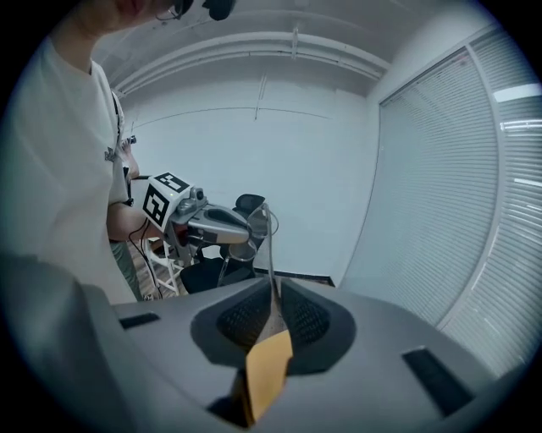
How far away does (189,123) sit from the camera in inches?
52.60

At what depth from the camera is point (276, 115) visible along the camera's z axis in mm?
1240

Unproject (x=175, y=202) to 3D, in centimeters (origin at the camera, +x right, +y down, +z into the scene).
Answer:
(-15.4, -2.1, 17.0)

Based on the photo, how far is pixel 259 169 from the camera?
141.9 centimetres

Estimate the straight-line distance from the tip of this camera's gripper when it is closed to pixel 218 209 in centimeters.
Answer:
18.8

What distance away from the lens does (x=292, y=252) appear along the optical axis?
1640 mm

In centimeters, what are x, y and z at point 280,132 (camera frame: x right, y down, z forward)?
(7.1, -94.2, 128.6)

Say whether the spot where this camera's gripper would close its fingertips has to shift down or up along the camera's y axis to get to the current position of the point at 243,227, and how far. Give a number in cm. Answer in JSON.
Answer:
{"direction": "up", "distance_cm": 3.3}

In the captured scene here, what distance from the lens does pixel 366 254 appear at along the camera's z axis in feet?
3.526

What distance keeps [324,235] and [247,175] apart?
1.192 meters

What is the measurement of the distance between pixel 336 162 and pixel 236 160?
115.6 cm

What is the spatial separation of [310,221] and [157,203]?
4.863ft

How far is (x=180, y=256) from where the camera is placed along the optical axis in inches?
8.44

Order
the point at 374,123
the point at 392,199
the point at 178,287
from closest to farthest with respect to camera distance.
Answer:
the point at 392,199
the point at 374,123
the point at 178,287

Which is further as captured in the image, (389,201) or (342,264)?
(342,264)

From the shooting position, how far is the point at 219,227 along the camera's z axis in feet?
0.657

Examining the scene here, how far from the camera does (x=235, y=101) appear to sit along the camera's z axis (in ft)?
4.027

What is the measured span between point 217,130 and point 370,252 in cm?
217.3

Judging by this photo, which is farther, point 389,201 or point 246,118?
point 246,118

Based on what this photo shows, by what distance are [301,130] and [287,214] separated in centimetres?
98.1

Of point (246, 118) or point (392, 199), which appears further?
point (246, 118)

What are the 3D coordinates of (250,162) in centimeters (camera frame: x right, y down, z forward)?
(-28.1, -62.0, 140.9)

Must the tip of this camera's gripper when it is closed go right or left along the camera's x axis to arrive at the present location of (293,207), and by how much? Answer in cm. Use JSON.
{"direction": "right", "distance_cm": 23.0}

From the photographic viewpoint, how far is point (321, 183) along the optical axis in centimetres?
137.8

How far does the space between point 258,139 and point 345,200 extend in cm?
123.7

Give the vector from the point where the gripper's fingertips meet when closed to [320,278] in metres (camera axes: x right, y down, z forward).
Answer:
(0.683, 0.869, 1.605)

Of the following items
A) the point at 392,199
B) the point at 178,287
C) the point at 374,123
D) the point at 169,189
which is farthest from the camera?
the point at 178,287
